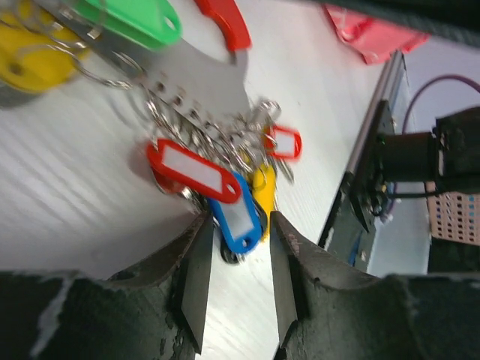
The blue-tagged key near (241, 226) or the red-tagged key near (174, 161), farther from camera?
blue-tagged key

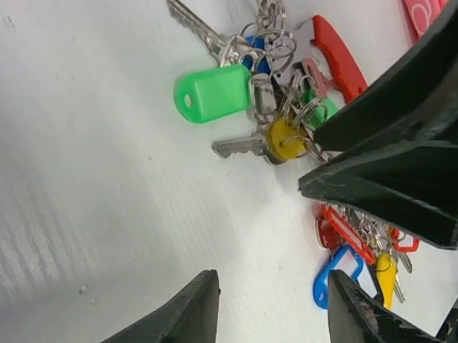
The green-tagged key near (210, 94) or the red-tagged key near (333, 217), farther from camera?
red-tagged key

